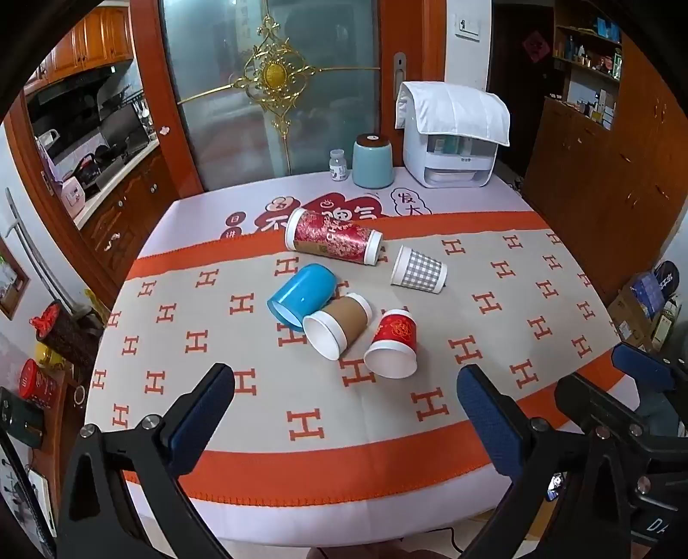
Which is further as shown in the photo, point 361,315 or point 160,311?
point 160,311

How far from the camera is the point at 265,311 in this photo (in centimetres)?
43.3

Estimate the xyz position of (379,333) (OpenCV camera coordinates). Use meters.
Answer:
(0.048, 0.055, 0.341)

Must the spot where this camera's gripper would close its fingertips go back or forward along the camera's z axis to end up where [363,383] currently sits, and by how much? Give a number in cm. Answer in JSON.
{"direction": "forward", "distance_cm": 22.1}

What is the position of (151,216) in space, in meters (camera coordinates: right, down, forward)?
(-1.370, -0.543, 1.480)

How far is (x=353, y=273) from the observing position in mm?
479

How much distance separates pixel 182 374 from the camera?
36.0 centimetres

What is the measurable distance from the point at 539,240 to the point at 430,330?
42.8 centimetres

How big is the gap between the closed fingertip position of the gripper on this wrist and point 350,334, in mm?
223

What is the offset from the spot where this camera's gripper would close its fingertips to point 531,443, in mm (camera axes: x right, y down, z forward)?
(59, 13, -74)

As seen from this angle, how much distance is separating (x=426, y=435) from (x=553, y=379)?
245 mm

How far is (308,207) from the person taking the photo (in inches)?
24.61

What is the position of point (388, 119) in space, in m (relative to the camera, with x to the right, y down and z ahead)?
(0.135, -0.507, 0.654)

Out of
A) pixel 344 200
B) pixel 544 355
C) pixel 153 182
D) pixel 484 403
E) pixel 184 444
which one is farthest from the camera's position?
pixel 153 182

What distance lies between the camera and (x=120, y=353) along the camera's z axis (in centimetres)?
37.8

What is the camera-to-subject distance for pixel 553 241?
20.68 inches

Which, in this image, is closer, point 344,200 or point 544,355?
point 544,355

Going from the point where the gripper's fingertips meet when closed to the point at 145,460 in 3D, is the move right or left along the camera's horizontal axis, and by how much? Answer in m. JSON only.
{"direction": "left", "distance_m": 0.055}

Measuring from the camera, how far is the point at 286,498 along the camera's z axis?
25.0cm

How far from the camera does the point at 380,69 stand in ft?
1.774

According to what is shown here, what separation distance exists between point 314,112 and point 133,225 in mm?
1417

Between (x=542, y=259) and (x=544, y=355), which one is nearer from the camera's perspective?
(x=544, y=355)

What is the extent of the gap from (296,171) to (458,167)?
0.499m

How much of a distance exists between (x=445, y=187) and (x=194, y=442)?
2.557 ft

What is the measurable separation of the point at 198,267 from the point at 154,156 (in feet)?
5.845

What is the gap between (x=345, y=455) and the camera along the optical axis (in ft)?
0.945

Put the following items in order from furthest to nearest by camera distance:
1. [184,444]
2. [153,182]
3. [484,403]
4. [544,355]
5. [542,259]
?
[153,182], [542,259], [544,355], [484,403], [184,444]
